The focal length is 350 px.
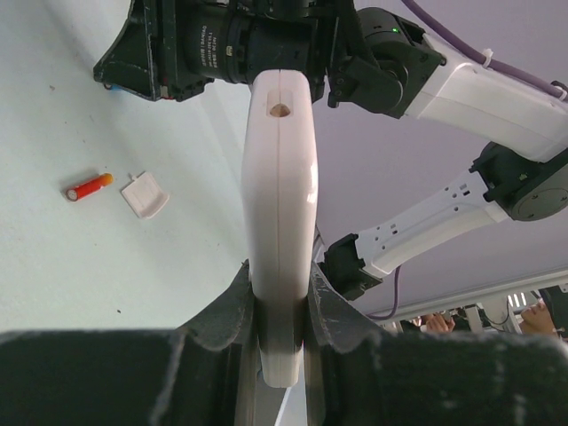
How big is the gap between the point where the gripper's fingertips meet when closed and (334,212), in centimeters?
72.5

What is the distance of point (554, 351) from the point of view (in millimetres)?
33

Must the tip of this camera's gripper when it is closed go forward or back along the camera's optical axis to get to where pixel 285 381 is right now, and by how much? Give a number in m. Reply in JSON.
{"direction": "back", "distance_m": 0.025}

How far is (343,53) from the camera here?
250 millimetres

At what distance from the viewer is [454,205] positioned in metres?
0.430

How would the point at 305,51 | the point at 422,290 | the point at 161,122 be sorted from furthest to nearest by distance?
the point at 422,290, the point at 161,122, the point at 305,51

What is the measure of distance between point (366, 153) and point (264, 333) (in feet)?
2.431

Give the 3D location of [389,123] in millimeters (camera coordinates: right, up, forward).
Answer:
(228, 205, 771)

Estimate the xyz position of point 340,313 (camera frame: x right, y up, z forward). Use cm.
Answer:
(1.4, -2.6, 9.0)

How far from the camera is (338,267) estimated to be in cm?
53.0

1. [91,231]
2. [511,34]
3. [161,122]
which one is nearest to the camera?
[91,231]

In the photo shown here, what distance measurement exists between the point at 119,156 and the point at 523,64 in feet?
2.471

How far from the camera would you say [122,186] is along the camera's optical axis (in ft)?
1.047

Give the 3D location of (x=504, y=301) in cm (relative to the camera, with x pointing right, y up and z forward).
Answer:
(59.7, -23.5, 94.3)

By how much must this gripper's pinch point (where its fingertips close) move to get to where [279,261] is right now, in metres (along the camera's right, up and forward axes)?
(0.000, 0.006, -0.060)

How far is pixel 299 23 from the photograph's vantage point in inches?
9.62

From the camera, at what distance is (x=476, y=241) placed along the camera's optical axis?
77.2 cm

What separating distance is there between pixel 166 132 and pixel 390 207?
1.877ft

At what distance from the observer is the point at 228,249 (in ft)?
1.505

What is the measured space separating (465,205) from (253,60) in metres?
0.308

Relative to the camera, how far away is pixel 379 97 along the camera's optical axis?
26.9 centimetres

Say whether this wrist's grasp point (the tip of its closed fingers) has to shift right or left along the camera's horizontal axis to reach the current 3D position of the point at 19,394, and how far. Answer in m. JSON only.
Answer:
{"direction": "left", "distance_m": 0.022}

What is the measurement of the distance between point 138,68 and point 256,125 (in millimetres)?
277

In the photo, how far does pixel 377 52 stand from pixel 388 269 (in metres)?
0.327

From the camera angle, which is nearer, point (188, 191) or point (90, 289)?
point (90, 289)

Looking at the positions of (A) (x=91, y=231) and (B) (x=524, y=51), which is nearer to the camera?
(A) (x=91, y=231)
